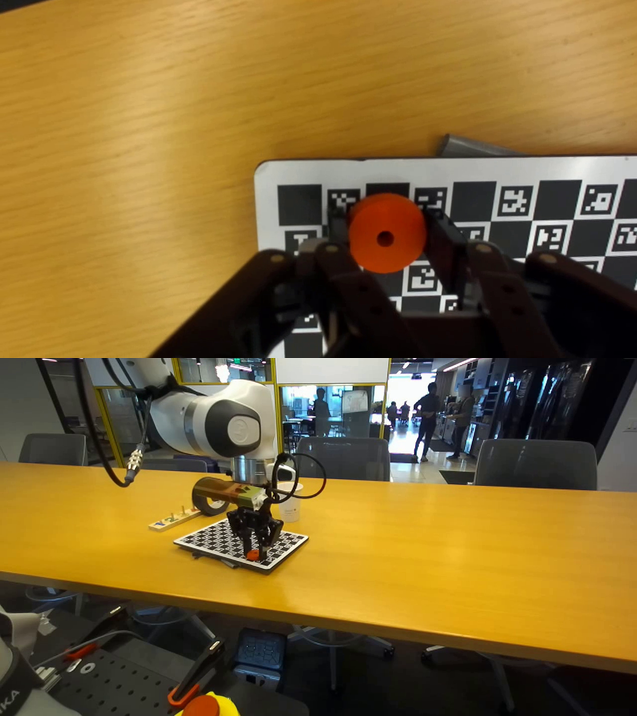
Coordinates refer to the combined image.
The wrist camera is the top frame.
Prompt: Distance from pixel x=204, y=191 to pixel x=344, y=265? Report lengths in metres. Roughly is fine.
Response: about 0.10 m

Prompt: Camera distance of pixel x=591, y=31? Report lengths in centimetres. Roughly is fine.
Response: about 17 cm

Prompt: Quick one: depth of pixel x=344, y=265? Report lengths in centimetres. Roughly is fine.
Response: about 11 cm

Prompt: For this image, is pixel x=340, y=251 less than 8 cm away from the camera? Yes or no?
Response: no

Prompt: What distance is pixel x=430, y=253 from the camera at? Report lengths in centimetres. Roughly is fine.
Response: about 16 cm

